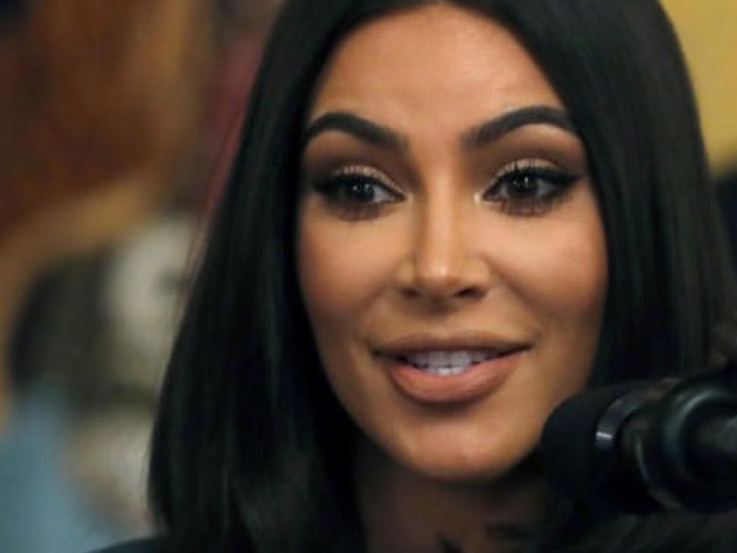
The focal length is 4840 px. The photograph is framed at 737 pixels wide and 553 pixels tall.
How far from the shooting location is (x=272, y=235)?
14.2 feet

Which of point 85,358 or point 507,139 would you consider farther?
point 85,358

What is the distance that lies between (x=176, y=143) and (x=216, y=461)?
349 centimetres

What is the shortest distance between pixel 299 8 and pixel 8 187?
148 inches

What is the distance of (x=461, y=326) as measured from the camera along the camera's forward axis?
13.2 ft

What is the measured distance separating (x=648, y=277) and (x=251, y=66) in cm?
368

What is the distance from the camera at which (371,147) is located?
4139mm

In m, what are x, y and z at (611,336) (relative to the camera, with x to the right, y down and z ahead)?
(0.21, 0.05, 4.21)

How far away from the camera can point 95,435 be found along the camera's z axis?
791 centimetres

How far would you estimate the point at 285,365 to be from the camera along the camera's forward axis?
4394 mm

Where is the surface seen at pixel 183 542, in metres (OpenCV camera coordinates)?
(-0.17, 0.24, 4.43)

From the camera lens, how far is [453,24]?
4.16 m

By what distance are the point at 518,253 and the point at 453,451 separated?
182 millimetres

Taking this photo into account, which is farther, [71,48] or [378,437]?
[71,48]

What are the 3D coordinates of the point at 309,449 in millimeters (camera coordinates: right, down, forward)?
(-54, 159, 4447)

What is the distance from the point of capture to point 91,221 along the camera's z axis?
795 centimetres

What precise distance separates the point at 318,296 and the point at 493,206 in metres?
0.20

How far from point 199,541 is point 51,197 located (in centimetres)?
364

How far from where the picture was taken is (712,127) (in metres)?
7.68

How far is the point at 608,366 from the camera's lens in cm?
421

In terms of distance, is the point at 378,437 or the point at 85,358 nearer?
the point at 378,437
